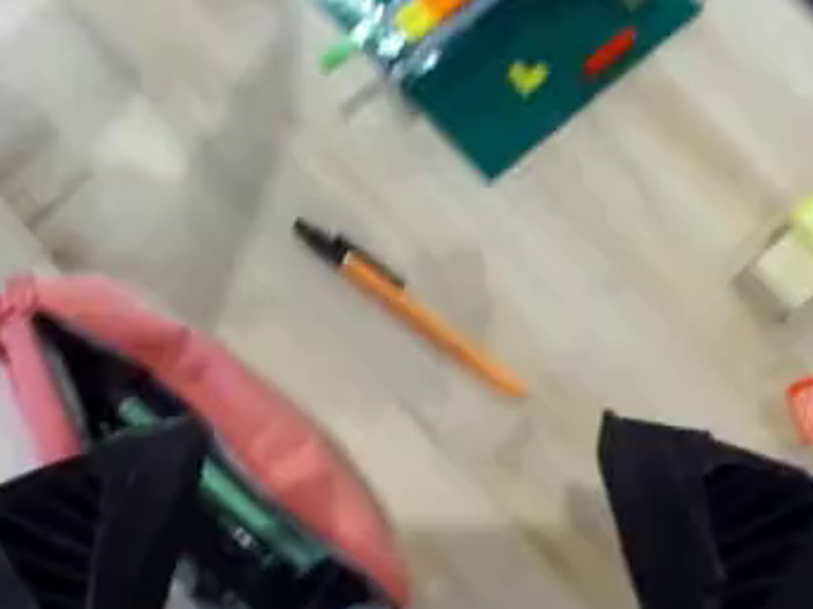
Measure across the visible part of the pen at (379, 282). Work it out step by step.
Real span: about 14.7 cm
Opposite edges: (297, 219), (524, 393)
Span in the image = sqrt((524 - 297)^2 + (393 - 219)^2) = 286 px
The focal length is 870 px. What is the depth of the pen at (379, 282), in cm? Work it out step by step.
Distance = focal length * real span / span in the image = 870 * 14.7 / 286 = 44.7 cm
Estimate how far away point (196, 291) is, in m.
0.451
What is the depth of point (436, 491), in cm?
43.4
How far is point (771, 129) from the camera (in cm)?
46.9
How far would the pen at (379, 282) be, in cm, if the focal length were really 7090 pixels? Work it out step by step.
Distance = focal length * real span / span in the image = 7090 * 14.7 / 286 = 364.4 cm
